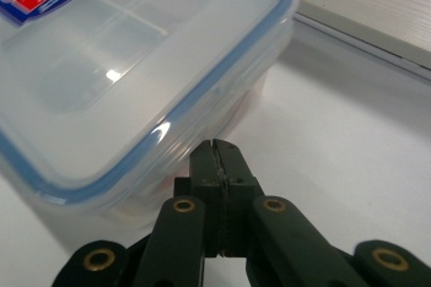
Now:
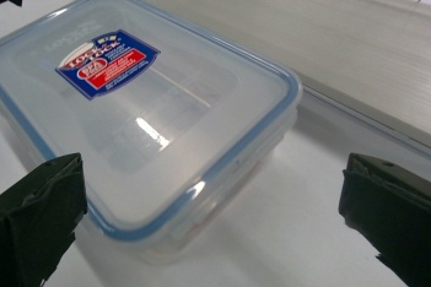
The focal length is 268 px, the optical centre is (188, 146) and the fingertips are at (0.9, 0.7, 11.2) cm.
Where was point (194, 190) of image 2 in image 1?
[160, 130]
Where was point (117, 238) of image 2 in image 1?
[59, 200]
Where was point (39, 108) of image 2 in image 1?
out of view
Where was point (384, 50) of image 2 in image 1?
out of view
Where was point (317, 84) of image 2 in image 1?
[313, 8]
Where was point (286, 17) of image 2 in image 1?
out of view
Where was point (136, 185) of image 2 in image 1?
[83, 130]
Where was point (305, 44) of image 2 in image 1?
out of view
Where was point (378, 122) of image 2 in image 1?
[383, 50]
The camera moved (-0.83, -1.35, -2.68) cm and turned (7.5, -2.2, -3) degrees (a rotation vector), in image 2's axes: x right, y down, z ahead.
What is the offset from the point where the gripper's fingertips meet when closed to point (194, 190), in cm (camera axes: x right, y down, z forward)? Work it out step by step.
Same point in image 1: (160, 130)
Lens distortion: small
With the camera's turn undone = (160, 130) rotated by (-7.5, 2.2, 3) degrees = (170, 164)
Parallax in y = 164 - 190 = -26 px
Pixels from centre = 164 - 146 = 18 px
Depth = (focal length * move down - pixels from centre * move ahead) / parallax = (268 * (-1.35) - 18 * (-2.68)) / (-26) = (-361.8 - (-48.24)) / (-26) = -313.56 / (-26) = 12.1 cm
Right of the camera = (x - centre x) * depth / focal length = (194 - 188) * 12.1 / 268 = 0.3 cm
Down from the camera = (y - centre y) * depth / focal length = (190 - 146) * 12.1 / 268 = 2.0 cm
Offset = (right, down, depth) - fingertips = (0.3, 2.0, 12.1) - (0.9, 0.7, 11.2) = (-0.6, 1.3, 0.9) cm
If I closed now, would that point be between the fingertips? maybe
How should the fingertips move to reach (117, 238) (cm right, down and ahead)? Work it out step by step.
Same point in image 1: (59, 200)
Lens distortion: small
With the camera's turn undone = (59, 200) rotated by (-7.5, 2.2, 3) degrees = (64, 230)
Parallax in x = 64 - 117 = -53 px
Pixels from centre = 64 - 188 = -124 px
Depth = (focal length * move right - pixels from centre * move ahead) / parallax = (268 * (-0.83) - (-124) * (-2.68)) / (-53) = (-222.44 - 332.32) / (-53) = -554.76 / (-53) = 10.5 cm
Right of the camera = (x - centre x) * depth / focal length = (117 - 188) * 10.5 / 268 = -2.8 cm
Down from the camera = (y - centre y) * depth / focal length = (238 - 146) * 10.5 / 268 = 3.6 cm
Offset = (right, down, depth) - fingertips = (-2.8, 3.6, 10.5) - (0.9, 0.7, 11.2) = (-3.7, 2.9, -0.7) cm
If I closed now, would that point be between the fingertips? no
